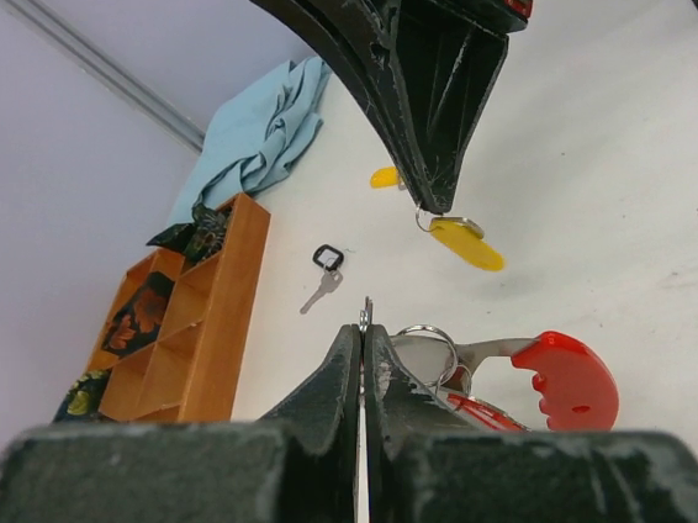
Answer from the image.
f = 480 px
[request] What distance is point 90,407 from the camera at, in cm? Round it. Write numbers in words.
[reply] fifty-one centimetres
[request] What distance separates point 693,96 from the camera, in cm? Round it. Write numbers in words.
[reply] twenty-nine centimetres
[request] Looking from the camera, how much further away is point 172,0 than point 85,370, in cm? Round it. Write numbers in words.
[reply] eleven centimetres
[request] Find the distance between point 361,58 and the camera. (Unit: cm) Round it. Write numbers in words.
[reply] eighteen centimetres
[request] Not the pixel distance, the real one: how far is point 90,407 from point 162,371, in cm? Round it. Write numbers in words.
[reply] nine centimetres
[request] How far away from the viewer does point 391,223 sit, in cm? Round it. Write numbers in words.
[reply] forty-three centimetres
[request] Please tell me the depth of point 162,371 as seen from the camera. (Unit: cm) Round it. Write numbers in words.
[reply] fifty centimetres
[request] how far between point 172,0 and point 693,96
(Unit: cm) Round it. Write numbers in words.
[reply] sixty-nine centimetres
